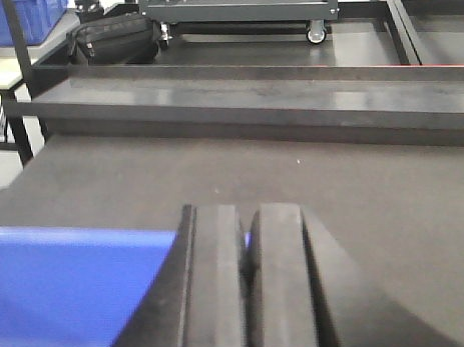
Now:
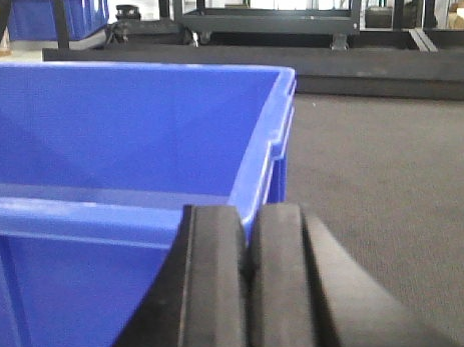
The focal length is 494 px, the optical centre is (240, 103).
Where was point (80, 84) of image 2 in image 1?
[53, 260]
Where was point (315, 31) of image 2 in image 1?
[290, 18]
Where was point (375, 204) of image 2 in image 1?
hidden
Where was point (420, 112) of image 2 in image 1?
[407, 171]
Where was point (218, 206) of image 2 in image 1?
moved
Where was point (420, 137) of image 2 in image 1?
[410, 218]
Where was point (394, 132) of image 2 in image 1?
[383, 210]
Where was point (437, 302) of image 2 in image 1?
out of view
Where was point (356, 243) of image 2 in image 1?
out of view
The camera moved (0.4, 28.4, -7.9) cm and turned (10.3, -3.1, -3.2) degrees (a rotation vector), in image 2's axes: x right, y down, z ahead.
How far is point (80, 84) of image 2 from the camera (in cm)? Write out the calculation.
Match in image 1: (53, 260)
Lens distortion: small
Without the rotation = (53, 260) rotated by (-10.3, 3.1, 3.2) degrees = (59, 349)
Shift in y = 349 − 84 = 265 px
Pixels from centre = 349 − 103 = 246 px
Depth = (focal length × move down − pixels from centre × move ahead) / shift = (494 × 28.4 − 246 × (-7.9)) / 265 = (14029.6 − (-1943.4)) / 265 = 15973 / 265 = 60.3 cm
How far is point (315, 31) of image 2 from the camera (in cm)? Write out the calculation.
Match in image 1: (290, 18)
Lens distortion: small
Without the rotation = (290, 18) rotated by (-10.3, 3.1, 3.2) degrees = (319, 111)
Shift in y = 111 − 31 = 80 px
Pixels from centre = 111 − 103 = 8 px
Depth = (focal length × move down − pixels from centre × move ahead) / shift = (494 × 28.4 − 8 × (-7.9)) / 80 = (14029.6 − (-63.2)) / 80 = 14092.8 / 80 = 176.2 cm
